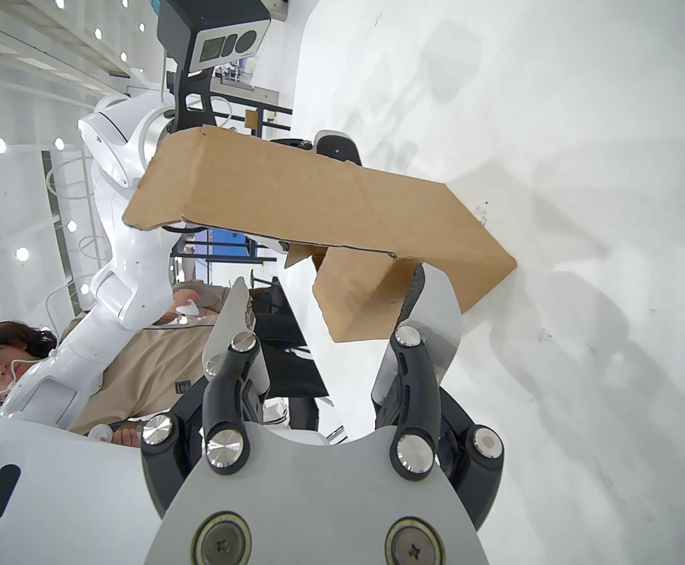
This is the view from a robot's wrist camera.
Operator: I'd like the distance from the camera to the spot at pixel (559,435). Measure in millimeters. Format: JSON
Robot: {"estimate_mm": 110}
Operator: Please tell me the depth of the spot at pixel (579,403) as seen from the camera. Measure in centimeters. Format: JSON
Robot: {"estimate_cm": 10.4}
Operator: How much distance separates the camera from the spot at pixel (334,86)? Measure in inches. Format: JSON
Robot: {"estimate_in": 15.2}
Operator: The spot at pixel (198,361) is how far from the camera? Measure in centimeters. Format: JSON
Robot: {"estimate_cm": 76.0}
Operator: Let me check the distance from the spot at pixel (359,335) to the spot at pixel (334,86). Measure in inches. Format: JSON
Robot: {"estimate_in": 15.9}
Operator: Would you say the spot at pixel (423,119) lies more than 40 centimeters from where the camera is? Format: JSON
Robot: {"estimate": false}
